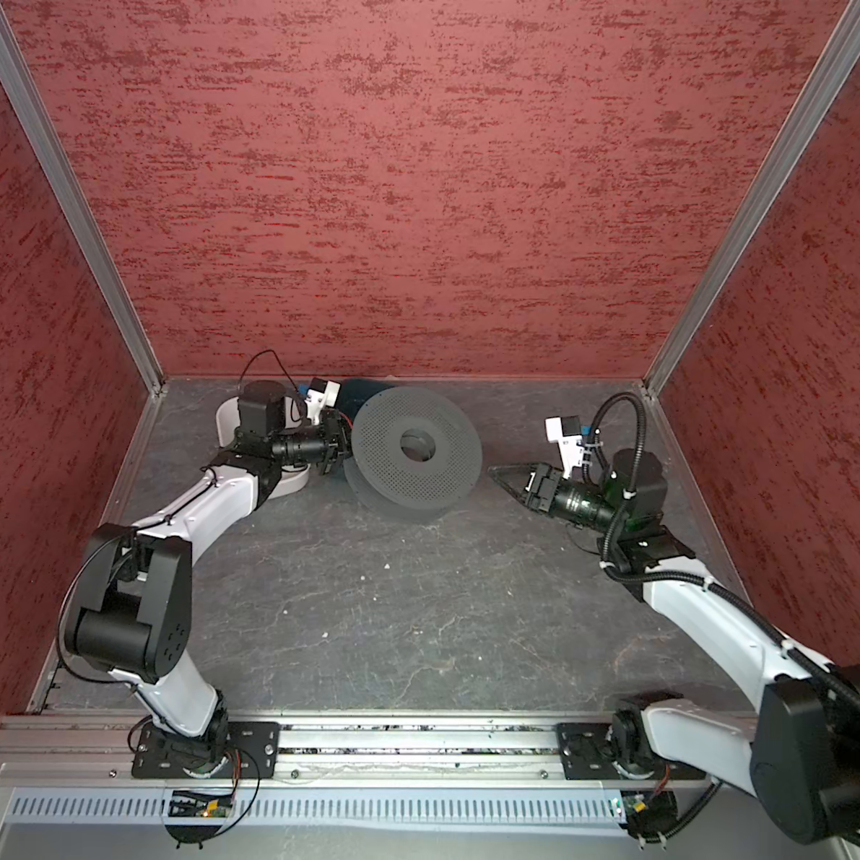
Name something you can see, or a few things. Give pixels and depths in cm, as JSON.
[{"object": "black cable spool", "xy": [414, 461], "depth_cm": 74.4}]
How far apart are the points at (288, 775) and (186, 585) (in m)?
0.426
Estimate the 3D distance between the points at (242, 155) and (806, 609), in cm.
117.2
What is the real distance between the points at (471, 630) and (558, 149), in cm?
80.5
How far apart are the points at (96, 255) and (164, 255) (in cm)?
12.2
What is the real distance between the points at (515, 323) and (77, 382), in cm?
88.3
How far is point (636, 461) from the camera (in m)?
0.599
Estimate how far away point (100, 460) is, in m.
1.055
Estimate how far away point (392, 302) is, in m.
1.098
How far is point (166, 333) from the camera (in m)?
1.178
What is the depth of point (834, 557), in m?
0.780
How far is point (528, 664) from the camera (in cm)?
84.3
